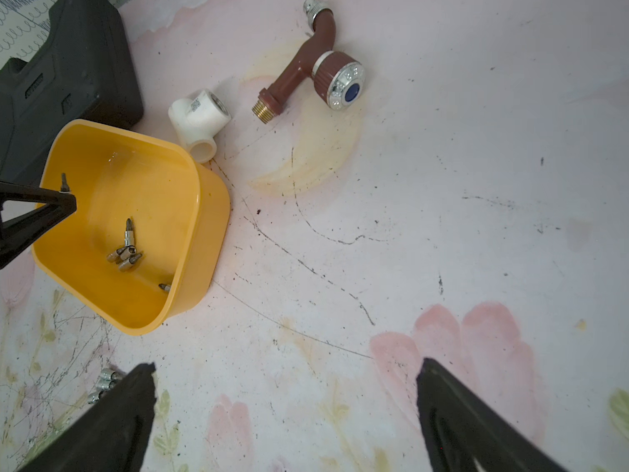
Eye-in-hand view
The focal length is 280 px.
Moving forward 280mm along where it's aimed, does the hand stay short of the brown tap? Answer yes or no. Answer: no
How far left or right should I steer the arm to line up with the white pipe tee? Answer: 85mm to the left
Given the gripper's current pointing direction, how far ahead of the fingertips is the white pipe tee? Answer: 229mm
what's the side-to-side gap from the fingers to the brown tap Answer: 28mm to the right
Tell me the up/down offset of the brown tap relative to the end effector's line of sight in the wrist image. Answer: 84mm up
